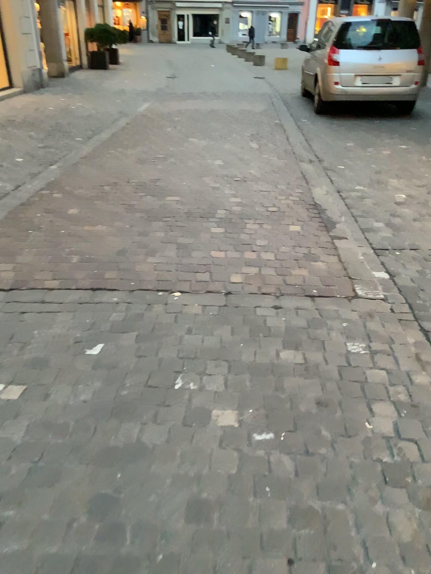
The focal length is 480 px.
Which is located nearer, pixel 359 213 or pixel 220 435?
pixel 220 435

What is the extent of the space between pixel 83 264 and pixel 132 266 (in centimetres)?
33

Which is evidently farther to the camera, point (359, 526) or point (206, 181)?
point (206, 181)

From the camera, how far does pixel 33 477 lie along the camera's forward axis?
155cm

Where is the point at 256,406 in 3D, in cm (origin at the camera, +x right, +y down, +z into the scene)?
(16, 49, 188)

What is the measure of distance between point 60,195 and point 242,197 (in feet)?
5.76

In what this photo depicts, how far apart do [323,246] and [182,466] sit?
7.11 ft

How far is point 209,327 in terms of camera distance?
240cm

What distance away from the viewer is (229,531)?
138 centimetres

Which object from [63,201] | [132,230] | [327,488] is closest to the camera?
[327,488]

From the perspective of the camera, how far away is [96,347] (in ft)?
7.29

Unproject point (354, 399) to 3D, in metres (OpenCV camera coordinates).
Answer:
(0.57, 0.48, 1.93)

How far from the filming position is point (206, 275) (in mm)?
2922

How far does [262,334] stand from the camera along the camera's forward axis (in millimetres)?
2354

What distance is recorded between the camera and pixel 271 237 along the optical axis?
350 centimetres

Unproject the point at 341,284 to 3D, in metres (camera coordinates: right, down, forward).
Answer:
(0.76, 0.02, 2.86)

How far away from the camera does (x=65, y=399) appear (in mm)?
1897

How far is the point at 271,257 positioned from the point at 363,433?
1.61 metres

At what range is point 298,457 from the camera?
1643 mm

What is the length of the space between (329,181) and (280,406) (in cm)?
352

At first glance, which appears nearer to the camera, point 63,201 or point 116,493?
point 116,493

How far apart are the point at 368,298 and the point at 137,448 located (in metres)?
1.63

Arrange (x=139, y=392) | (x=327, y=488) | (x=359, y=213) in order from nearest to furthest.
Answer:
(x=327, y=488) < (x=139, y=392) < (x=359, y=213)
